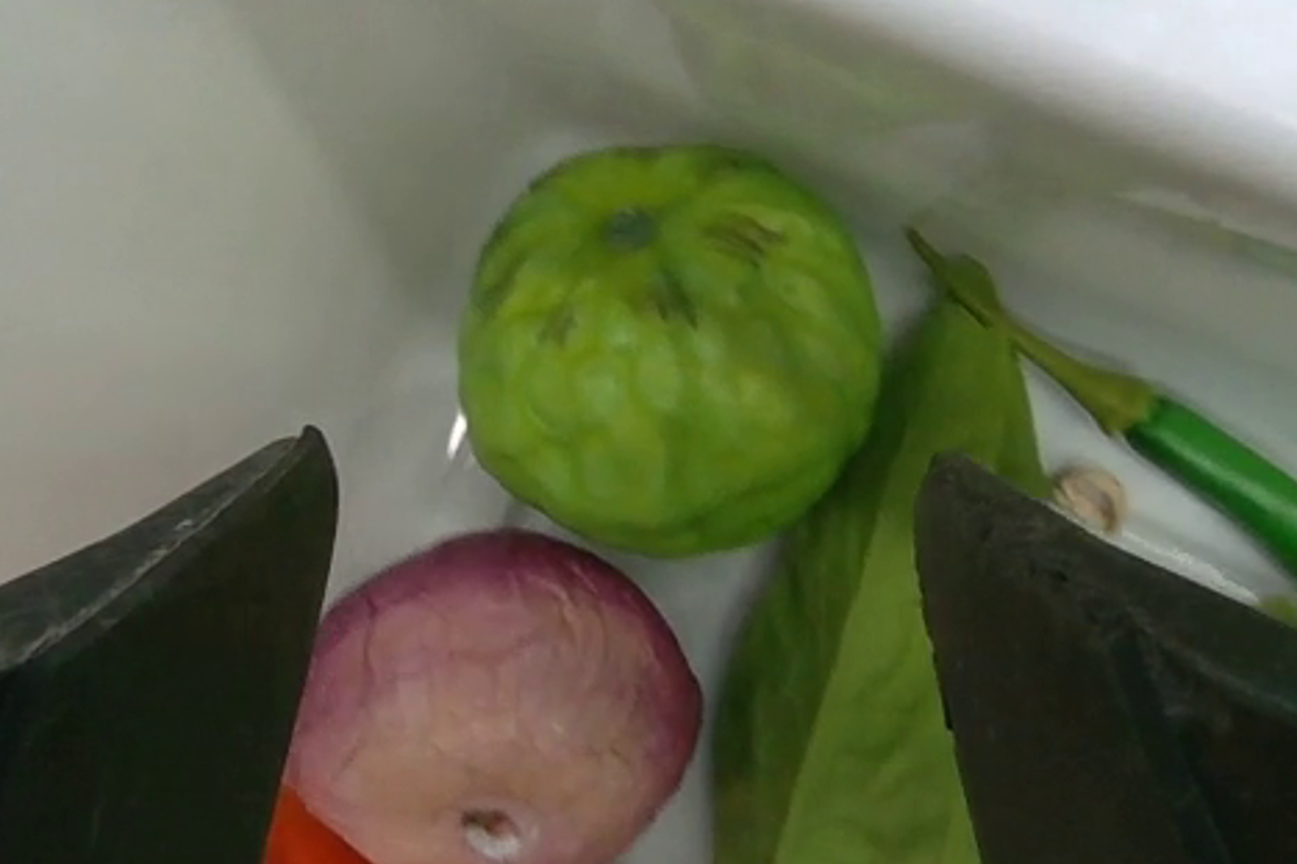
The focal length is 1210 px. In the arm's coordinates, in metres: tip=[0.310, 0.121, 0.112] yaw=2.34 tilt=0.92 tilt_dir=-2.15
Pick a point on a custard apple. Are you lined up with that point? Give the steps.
Custard apple: at (673, 348)
Spot straight below the gripper: (687, 458)
Gap right in the picture ≈ -0.001 m
Gap up in the picture ≈ 0.016 m
Picture right, in the arm's axes = (cos(yaw), sin(yaw)) = (cos(2.34), sin(2.34)) = (-0.696, 0.718)
Picture up, in the arm's axes = (-sin(yaw), cos(yaw)) = (-0.718, -0.696)
Move = gap right * picture right + gap up * picture up = -0.001 * (-0.696, 0.718) + 0.016 * (-0.718, -0.696) = (-0.011, -0.012) m
New position = tip + move = (0.310, 0.121) + (-0.011, -0.012) = (0.299, 0.109) m
Length of the move = sqrt((-0.011)^2 + (-0.012)^2) = 0.016 m
Lined up (within 0.02 m)? 0.016 < 0.02, so yes
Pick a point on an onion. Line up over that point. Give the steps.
Onion: at (492, 709)
Spot straight below the gripper: (687, 458)
Gap right in the picture ≈ -0.034 m
Gap up in the picture ≈ -0.042 m
Picture right, in the arm's axes = (cos(yaw), sin(yaw)) = (cos(2.34), sin(2.34)) = (-0.696, 0.718)
Picture up, in the arm's axes = (-sin(yaw), cos(yaw)) = (-0.718, -0.696)
Move = gap right * picture right + gap up * picture up = -0.034 * (-0.696, 0.718) + (-0.042) * (-0.718, -0.696) = (0.054, 0.005) m
New position = tip + move = (0.310, 0.121) + (0.054, 0.005) = (0.364, 0.126) m
Length of the move = sqrt(0.054^2 + 0.005^2) = 0.054 m
Lined up to begin with (within 0.02 m)? 0.054 >= 0.02, so no
